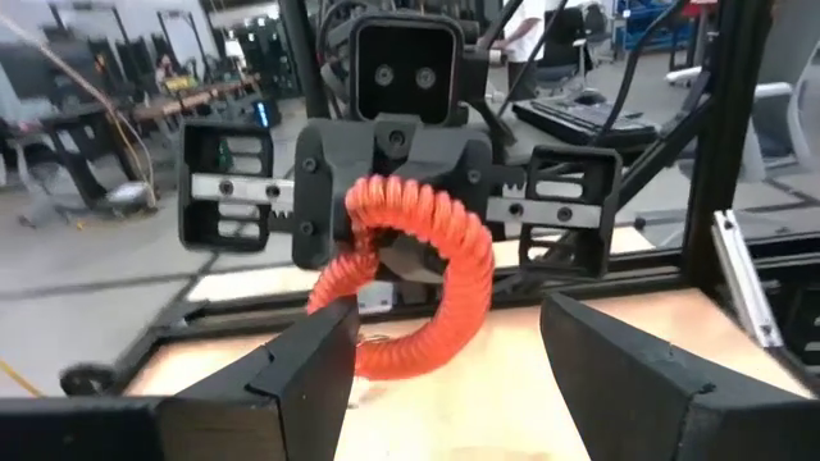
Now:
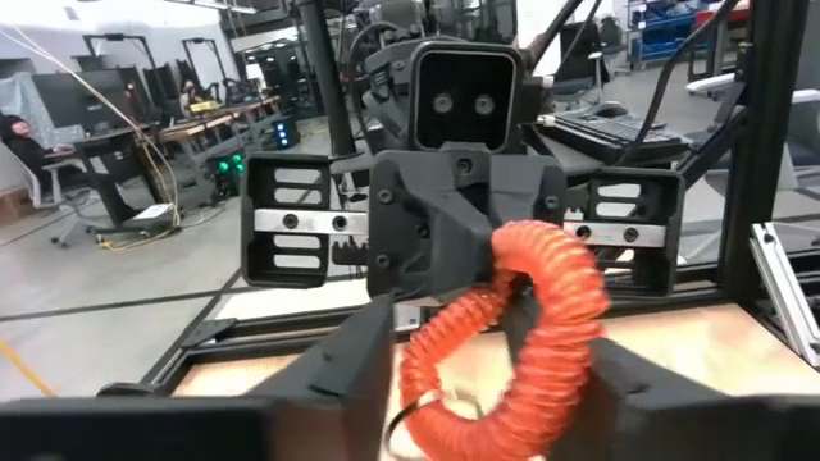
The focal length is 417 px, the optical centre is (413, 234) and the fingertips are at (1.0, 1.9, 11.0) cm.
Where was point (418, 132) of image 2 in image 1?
[360, 104]
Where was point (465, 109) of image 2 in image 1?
[407, 82]
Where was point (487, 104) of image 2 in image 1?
[429, 77]
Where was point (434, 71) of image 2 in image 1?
[375, 42]
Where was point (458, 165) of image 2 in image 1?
[391, 138]
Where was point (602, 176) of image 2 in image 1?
[541, 153]
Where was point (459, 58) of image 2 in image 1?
[399, 30]
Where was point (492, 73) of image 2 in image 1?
[433, 46]
